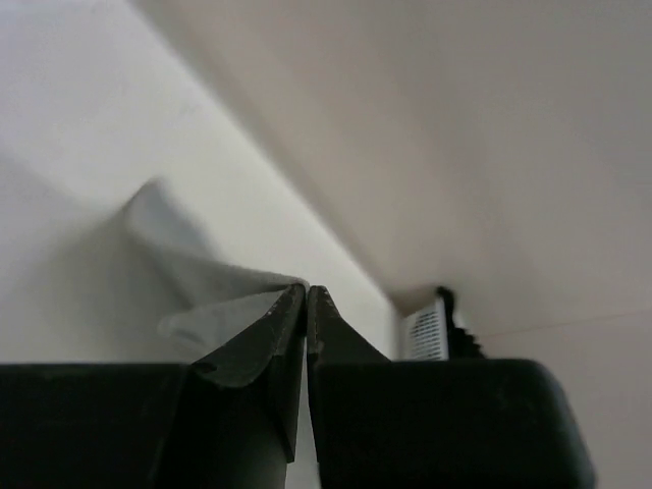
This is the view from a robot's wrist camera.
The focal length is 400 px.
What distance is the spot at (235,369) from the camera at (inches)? Estimated at 2.9 in.
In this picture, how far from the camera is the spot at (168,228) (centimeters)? 41.3 cm from the camera.
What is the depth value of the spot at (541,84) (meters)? 0.501 m, roughly.
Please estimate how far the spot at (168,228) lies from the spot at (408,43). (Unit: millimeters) ~362 mm
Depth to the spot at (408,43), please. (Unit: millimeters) Approximately 487 mm.
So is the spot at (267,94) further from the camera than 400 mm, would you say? Yep
